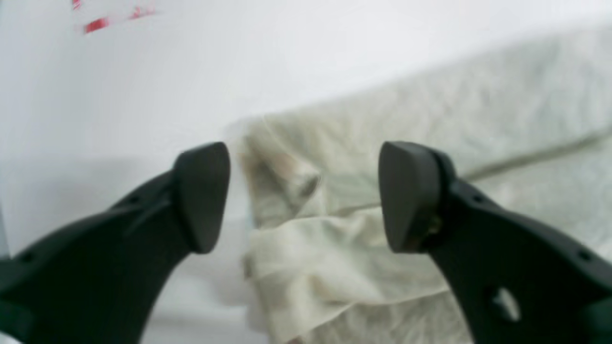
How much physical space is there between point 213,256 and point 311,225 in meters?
0.090

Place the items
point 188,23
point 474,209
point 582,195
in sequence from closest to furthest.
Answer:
point 474,209
point 582,195
point 188,23

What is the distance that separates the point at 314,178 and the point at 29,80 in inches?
11.07

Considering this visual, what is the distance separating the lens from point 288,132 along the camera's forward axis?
196 mm

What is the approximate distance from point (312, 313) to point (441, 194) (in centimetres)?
14.3

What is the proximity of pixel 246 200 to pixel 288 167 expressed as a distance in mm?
44

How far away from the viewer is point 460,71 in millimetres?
168

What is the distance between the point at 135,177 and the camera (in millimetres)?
223

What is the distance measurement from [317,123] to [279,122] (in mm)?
29

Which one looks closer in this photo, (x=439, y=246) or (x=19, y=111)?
(x=439, y=246)

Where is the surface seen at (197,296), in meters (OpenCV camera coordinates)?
(-0.096, 0.103, 0.219)

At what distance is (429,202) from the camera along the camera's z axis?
73 mm

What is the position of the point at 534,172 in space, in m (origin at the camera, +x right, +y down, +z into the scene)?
(0.142, -0.001, 0.164)

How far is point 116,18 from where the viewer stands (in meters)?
0.220

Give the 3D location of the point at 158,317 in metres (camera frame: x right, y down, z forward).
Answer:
(-0.133, 0.124, 0.225)

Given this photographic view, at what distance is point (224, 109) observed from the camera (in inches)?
8.10

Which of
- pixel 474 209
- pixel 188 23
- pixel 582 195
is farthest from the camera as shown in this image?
pixel 188 23

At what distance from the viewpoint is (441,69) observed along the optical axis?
17.0cm

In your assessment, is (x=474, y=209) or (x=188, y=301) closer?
(x=474, y=209)

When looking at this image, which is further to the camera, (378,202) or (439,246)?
(378,202)

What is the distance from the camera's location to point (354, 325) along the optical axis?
19.4cm

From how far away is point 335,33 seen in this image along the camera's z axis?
7.22 inches

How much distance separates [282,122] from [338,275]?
0.390ft
